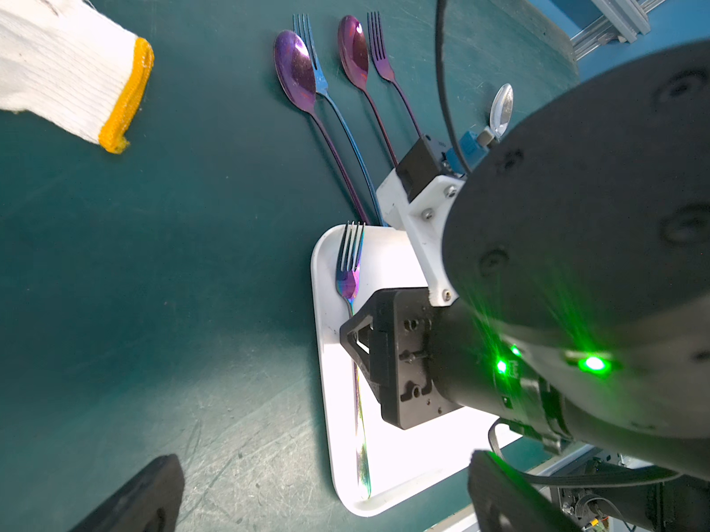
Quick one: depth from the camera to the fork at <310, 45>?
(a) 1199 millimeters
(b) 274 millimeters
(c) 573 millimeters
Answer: (b)
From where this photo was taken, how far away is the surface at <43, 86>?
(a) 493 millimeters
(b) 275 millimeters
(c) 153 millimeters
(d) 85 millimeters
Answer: (c)
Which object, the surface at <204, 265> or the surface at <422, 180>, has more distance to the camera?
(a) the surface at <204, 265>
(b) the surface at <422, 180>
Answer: (a)
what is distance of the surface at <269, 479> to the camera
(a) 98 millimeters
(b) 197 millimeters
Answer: (b)
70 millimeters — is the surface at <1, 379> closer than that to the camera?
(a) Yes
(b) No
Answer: (b)
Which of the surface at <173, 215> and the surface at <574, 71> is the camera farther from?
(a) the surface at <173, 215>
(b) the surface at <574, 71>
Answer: (b)
